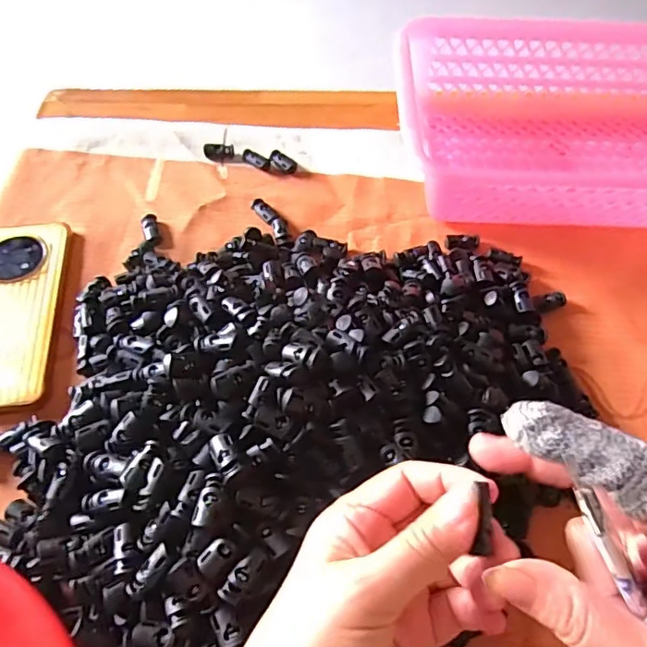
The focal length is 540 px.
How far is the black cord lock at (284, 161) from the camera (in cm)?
49.6
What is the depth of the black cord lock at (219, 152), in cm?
50.1
